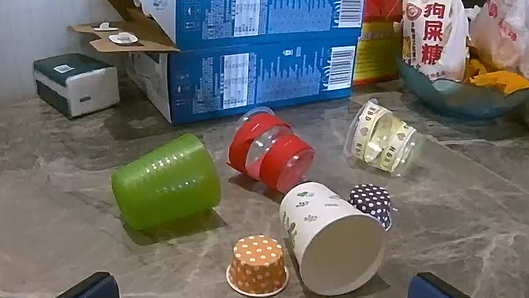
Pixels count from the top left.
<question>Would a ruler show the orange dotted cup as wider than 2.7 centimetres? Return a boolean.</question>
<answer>true</answer>
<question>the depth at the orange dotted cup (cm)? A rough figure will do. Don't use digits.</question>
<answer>thirty-three centimetres</answer>
